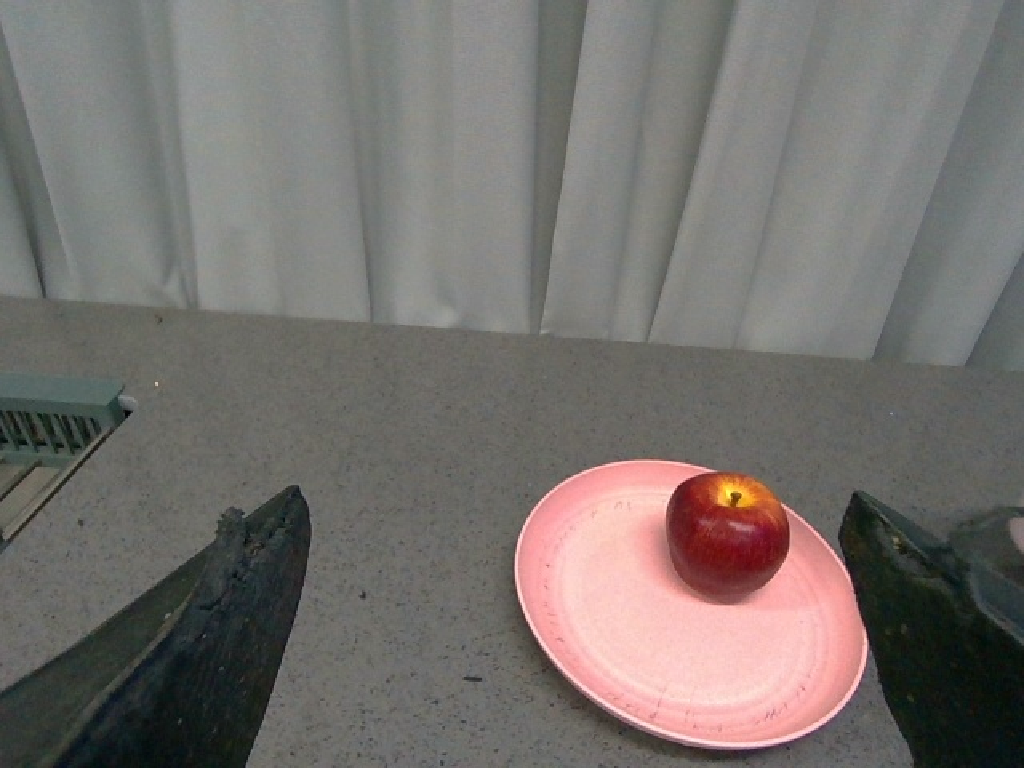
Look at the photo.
[request] If the camera pans right, does the plate at (752, 672) leave the frame earlier or later than whatever is at the centre right now?
[reply] later
[request] To hold on to the apple for as long as possible while panning, which way should the camera go, left or right?
[reply] right
[request] Of left or right, which half of the picture lacks the plate at (752, 672)?
[reply] left
